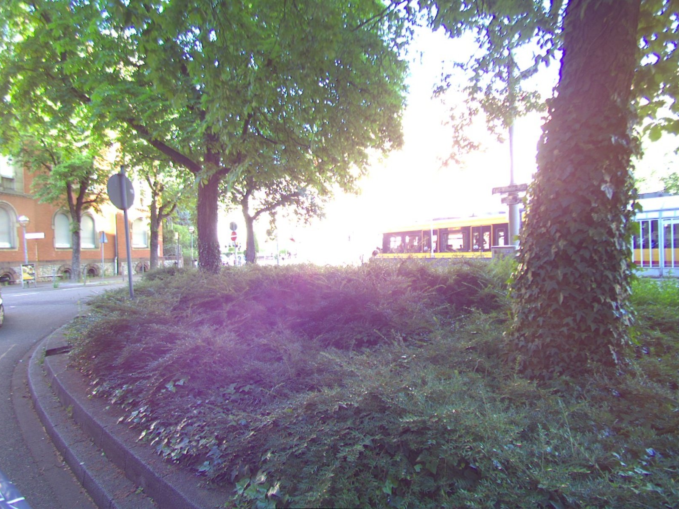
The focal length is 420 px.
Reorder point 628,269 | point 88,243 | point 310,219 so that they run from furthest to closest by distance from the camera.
point 88,243 → point 310,219 → point 628,269

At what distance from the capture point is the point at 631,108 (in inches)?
125

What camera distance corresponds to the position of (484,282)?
6464 millimetres

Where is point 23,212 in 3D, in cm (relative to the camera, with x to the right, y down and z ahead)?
(-1906, -248, 2460)

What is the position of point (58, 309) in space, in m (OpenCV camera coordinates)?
(-8.85, 1.67, 12.91)

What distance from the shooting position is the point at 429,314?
5466 mm

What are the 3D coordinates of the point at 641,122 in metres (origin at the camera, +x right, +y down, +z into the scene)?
(2.18, -0.93, 3.18)

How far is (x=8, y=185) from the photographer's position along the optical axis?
23.8 m

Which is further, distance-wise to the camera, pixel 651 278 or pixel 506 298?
pixel 506 298

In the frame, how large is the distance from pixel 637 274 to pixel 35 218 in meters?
31.0

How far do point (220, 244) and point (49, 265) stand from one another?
19427mm

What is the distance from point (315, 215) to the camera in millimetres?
22084

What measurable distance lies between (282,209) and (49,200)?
41.0 feet

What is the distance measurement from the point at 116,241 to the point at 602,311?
3429cm

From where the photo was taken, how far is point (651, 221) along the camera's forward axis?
10.7 ft

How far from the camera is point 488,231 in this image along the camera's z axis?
25308 mm

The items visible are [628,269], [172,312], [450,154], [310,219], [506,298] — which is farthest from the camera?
[310,219]

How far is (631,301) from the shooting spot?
124 inches

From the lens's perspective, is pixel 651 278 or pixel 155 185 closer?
pixel 651 278

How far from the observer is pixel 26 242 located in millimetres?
24775

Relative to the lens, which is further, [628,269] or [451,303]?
[451,303]

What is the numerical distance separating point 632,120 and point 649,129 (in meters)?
0.13

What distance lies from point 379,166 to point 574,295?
25.3 feet
